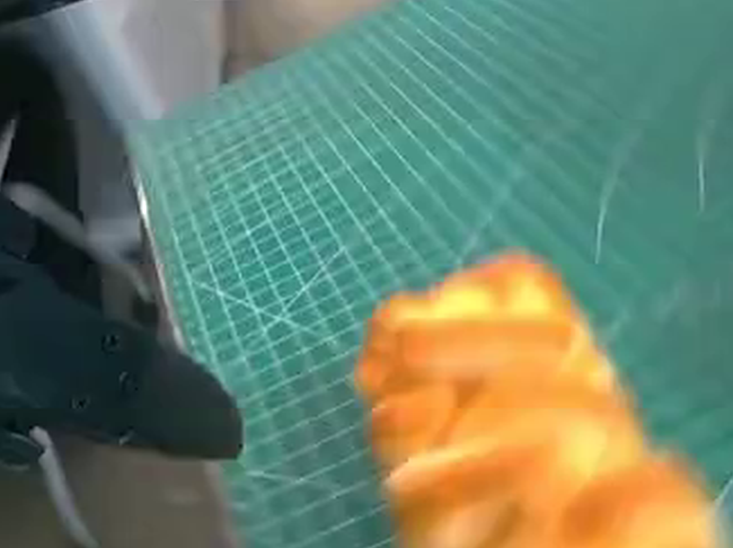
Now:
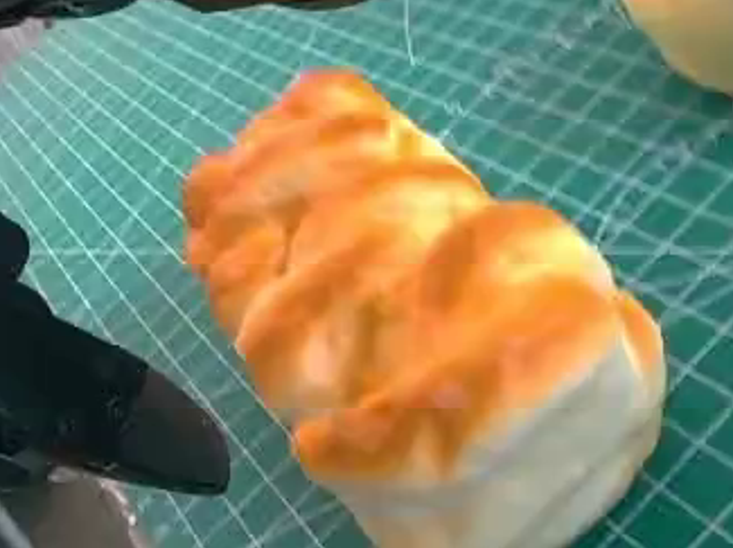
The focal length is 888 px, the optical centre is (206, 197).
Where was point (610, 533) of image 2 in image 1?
out of view
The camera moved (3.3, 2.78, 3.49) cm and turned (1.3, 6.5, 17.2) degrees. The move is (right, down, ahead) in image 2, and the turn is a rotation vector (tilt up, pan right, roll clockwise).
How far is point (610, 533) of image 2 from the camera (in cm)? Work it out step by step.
In image 1: out of view, so can't triangulate
Depth by eye: about 14.4 cm
